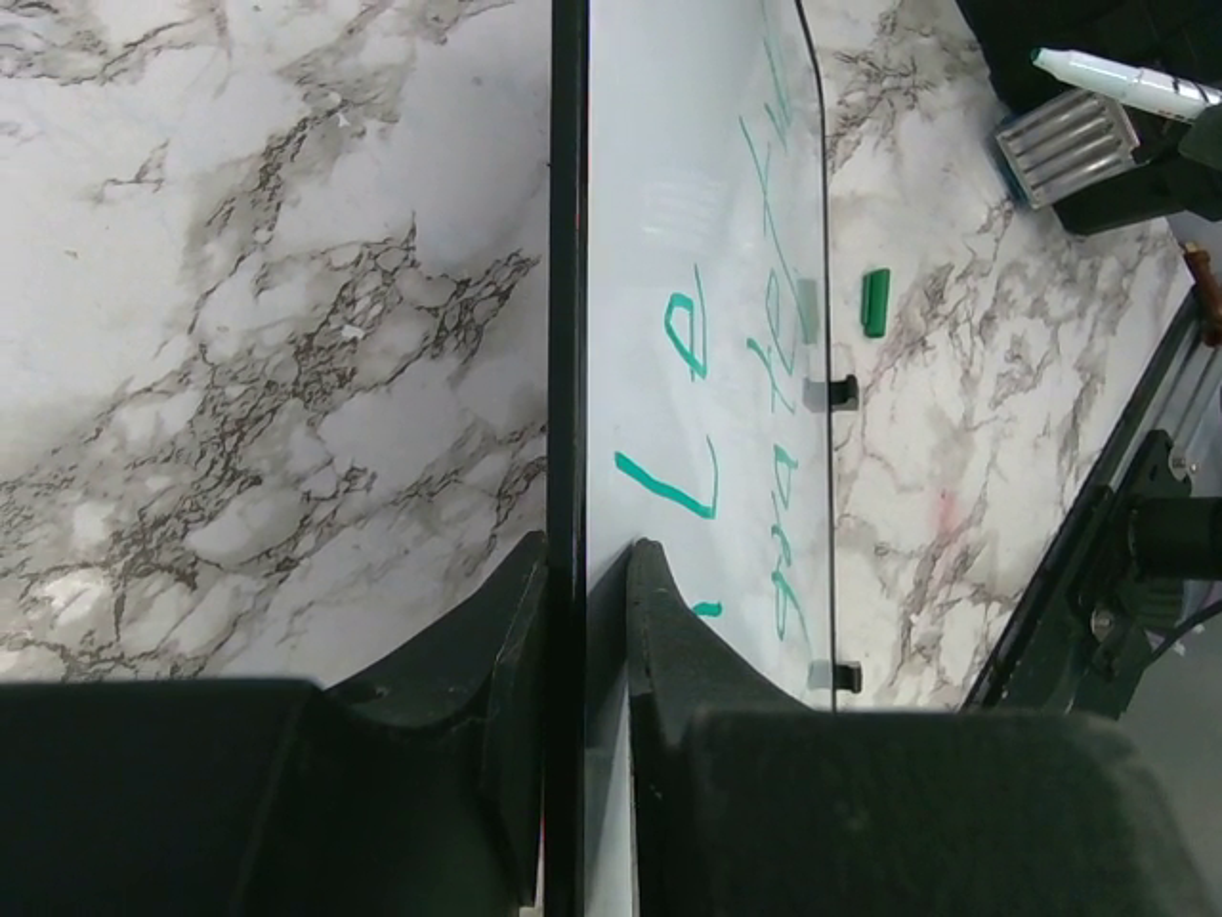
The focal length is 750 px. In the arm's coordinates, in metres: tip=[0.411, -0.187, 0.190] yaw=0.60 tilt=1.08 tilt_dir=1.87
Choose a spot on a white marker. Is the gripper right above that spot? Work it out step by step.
White marker: at (1148, 90)
Spot straight below the gripper: (390, 563)
Offset right in the picture: about 0.169 m
Offset up in the picture: about 0.137 m
Picture right, in the arm's axes = (cos(yaw), sin(yaw)) = (cos(0.60), sin(0.60)) = (0.825, 0.565)
Picture up, in the arm's axes = (-sin(yaw), cos(yaw)) = (-0.565, 0.825)
Move = offset right * picture right + offset up * picture up = 0.169 * (0.825, 0.565) + 0.137 * (-0.565, 0.825) = (0.062, 0.209) m
Goal = tip + move = (0.411, -0.187) + (0.062, 0.209) = (0.473, 0.022) m
Length of the move = sqrt(0.062^2 + 0.209^2) = 0.218 m
Lined up (within 0.02 m)? 0.218 >= 0.02, so no
